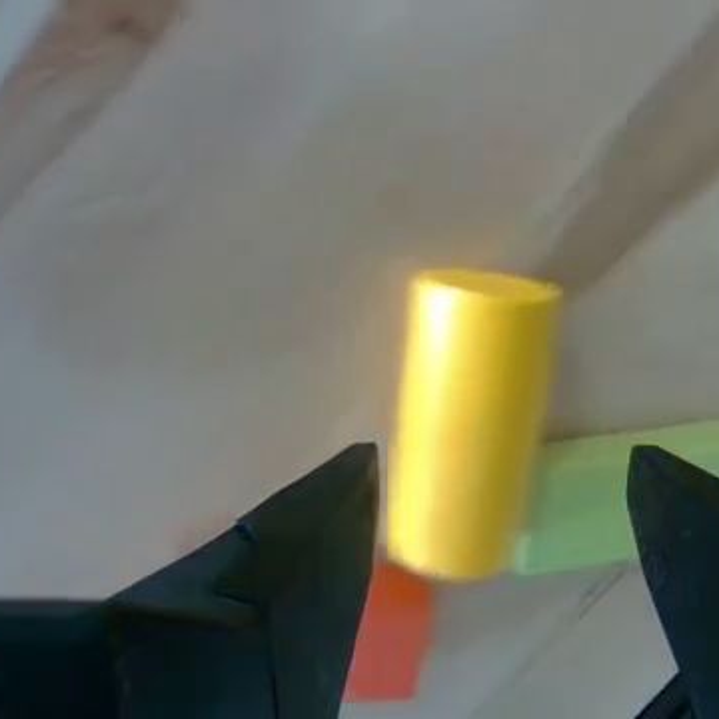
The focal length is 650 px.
Query: Would shifting the yellow cylinder at (470, 424) to the right, in the camera's view, reduce its clearance from the green block at (586, 508)?
Result: yes
Query: Which way does the green block at (586, 508) travel if it's shoved inward, toward the photo's middle, right or left?
Result: left
Query: Is a left pan the correct fix for the yellow cylinder at (470, 424) being off-centre?
Result: no
